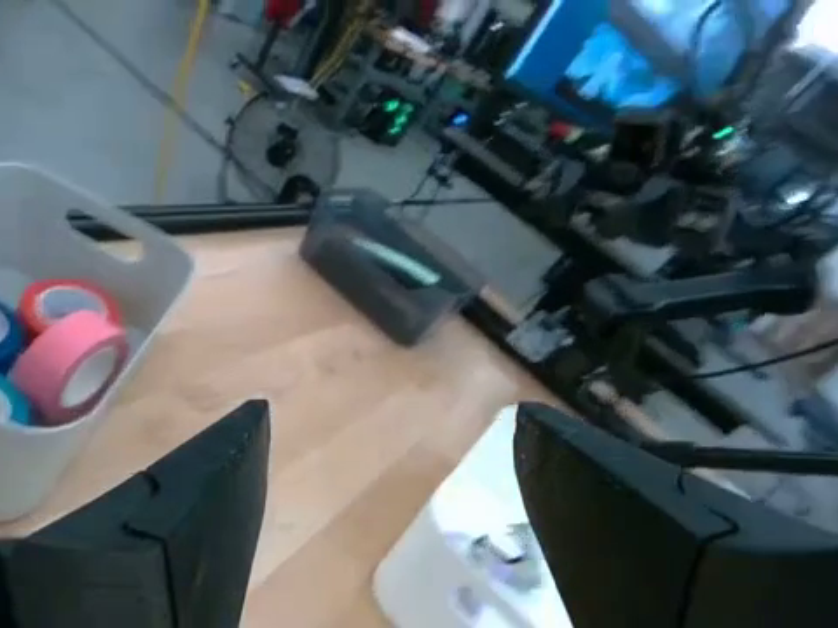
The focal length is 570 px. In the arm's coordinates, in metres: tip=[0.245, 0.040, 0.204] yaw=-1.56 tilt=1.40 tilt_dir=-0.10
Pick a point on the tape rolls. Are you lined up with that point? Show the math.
Tape rolls: pixel (9, 349)
Where the gripper would land, going straight down: below the picture
Error right in the picture ≈ -0.113 m
Error up in the picture ≈ 0.178 m
Picture right, in the arm's axes = (cos(yaw), sin(yaw)) = (cos(-1.56), sin(-1.56)) = (0.011, -1.000)
Picture up, in the arm's axes = (-sin(yaw), cos(yaw)) = (1.000, 0.011)
Move = error right × picture right + error up × picture up = -0.113 × (0.011, -1.000) + 0.178 × (1.000, 0.011) = (0.177, 0.115) m
Target = tip + move = (0.245, 0.040) + (0.177, 0.115) = (0.422, 0.155) m
Length of the move = √(0.177² + 0.115²) = 0.211 m
Lined up (within 0.02 m)? 0.211 ≥ 0.02, so no
